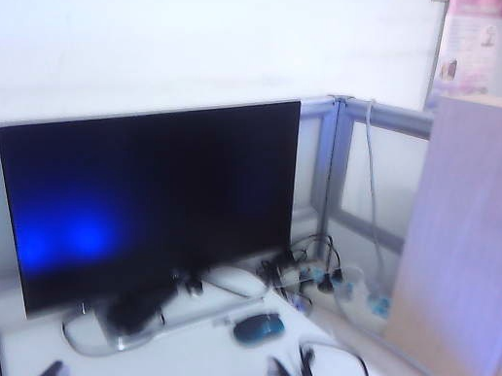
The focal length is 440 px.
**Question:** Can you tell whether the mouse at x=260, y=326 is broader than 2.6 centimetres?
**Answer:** Yes.

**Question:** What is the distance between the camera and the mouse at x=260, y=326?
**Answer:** The camera sees the mouse at x=260, y=326 at a depth of 31.6 inches.

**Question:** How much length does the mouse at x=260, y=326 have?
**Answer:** Physically, the mouse at x=260, y=326 is about 3.8 inches in length.

